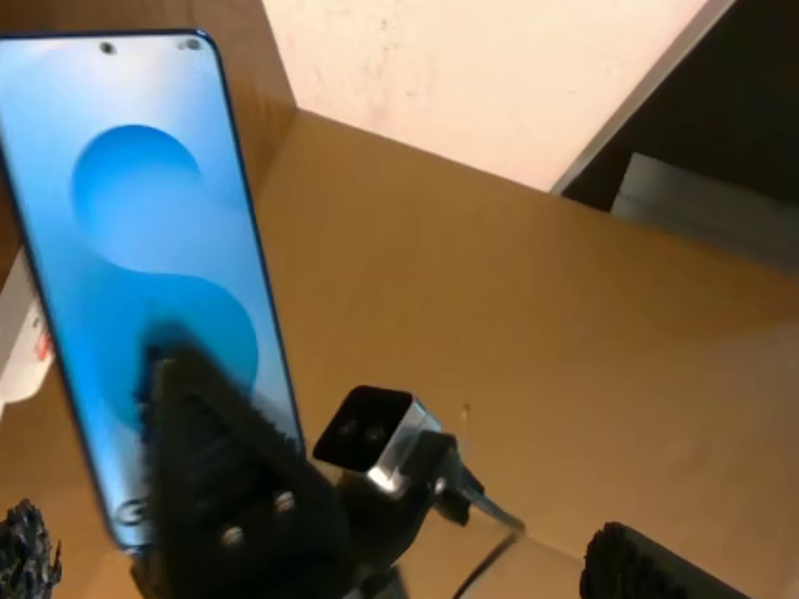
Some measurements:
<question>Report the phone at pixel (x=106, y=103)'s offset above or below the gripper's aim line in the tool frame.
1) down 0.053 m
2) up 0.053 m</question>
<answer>2)</answer>
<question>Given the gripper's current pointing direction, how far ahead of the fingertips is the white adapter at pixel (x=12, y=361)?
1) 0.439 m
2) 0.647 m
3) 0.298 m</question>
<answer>3)</answer>
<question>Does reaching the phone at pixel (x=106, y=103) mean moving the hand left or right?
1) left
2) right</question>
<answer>1)</answer>
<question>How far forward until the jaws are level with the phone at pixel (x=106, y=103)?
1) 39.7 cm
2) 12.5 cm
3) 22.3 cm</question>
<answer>2)</answer>
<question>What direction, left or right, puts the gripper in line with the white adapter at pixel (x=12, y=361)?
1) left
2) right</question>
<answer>1)</answer>
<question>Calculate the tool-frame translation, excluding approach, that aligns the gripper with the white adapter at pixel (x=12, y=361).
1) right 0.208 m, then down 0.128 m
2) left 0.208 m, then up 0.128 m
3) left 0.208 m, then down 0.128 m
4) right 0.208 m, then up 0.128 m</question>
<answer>3)</answer>
